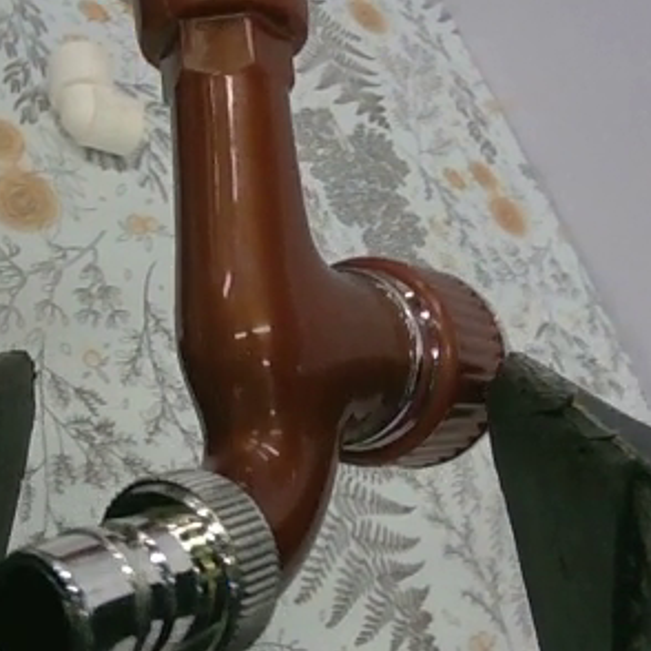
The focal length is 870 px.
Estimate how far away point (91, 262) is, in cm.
46.2
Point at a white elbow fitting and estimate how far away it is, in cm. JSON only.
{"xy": [100, 116], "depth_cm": 48.0}
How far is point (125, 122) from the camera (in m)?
0.487
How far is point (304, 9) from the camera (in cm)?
13.4
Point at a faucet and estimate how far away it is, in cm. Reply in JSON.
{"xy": [322, 368], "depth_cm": 11.9}
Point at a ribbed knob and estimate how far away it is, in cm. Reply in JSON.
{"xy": [455, 335], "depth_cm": 14.4}
